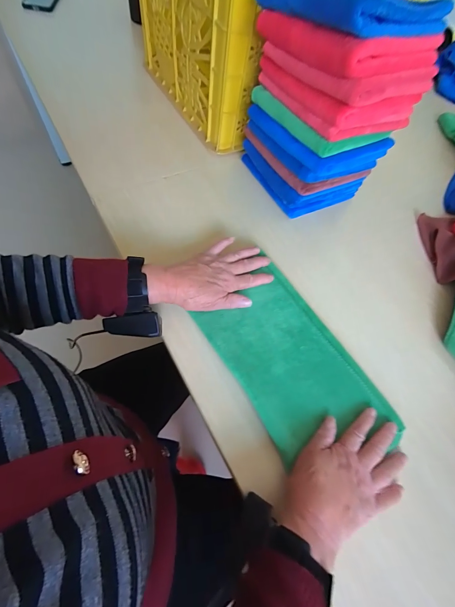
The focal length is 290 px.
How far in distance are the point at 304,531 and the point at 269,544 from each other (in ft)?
0.108

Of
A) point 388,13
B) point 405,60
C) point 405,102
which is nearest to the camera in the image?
point 388,13

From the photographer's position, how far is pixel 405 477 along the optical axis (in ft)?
1.194

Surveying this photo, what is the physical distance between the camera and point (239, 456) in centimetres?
33.6

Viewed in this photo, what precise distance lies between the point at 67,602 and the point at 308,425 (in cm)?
27.5

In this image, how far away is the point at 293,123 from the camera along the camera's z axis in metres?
0.432

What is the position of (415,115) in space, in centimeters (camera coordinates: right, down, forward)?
(51.3, -51.3, 79.5)

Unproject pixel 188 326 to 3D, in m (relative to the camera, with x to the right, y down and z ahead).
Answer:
(-0.053, 0.031, 0.397)

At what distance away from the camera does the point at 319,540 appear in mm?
261

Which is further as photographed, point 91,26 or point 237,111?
point 91,26

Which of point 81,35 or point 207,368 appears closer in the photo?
point 207,368

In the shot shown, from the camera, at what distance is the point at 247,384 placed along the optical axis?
359mm

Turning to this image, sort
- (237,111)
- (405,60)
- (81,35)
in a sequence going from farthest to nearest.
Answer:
(81,35) → (237,111) → (405,60)

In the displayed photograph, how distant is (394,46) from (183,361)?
45.0cm

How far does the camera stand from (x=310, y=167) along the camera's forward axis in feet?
1.410

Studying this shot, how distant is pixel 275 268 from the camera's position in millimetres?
460

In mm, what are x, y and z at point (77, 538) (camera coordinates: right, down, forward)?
(-81, 127, 158)

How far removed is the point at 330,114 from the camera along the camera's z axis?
36.6cm

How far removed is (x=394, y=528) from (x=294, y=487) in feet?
0.482

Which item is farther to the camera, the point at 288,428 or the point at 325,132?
the point at 325,132

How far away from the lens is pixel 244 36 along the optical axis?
1.494 feet

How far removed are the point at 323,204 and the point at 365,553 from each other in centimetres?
52.2

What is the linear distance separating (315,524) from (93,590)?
0.198m
